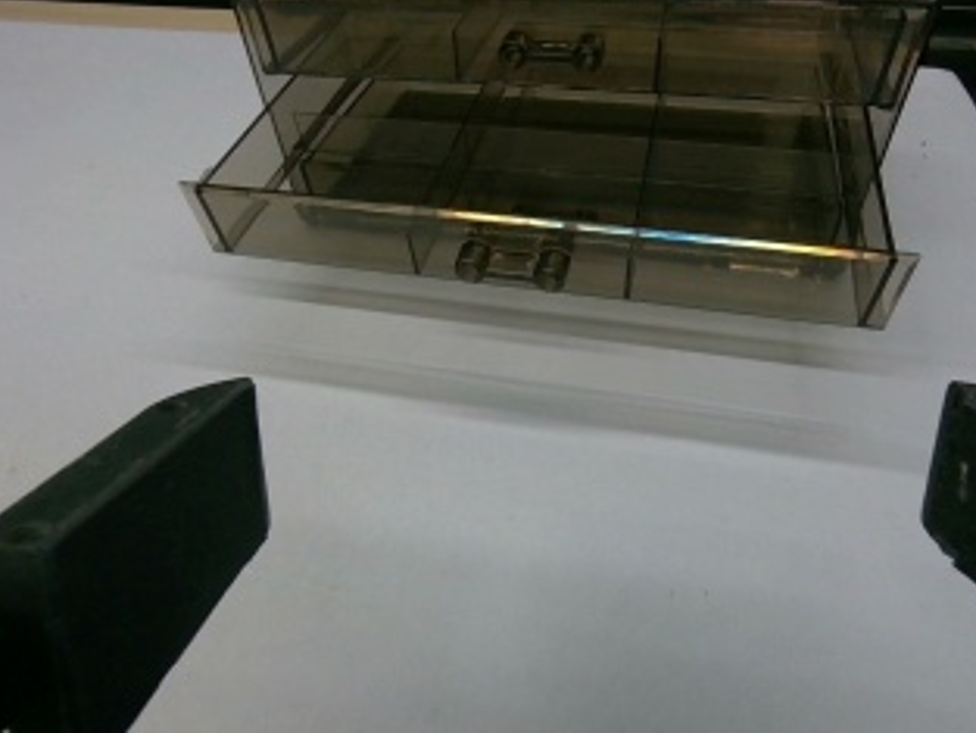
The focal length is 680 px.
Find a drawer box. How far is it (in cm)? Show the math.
Pixel: (575, 79)
Endpoints: (263, 108), (879, 155)
Size in pixels = sqrt((879 - 263)**2 + (155 - 108)**2) = 618 px
Physical size ~ 22.3 cm
Depth = focal length * physical size / size in pixels = 680 * 22.3 / 618 = 24.5 cm
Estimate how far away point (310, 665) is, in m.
0.175
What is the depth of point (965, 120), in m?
0.364
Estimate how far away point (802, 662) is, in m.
0.173
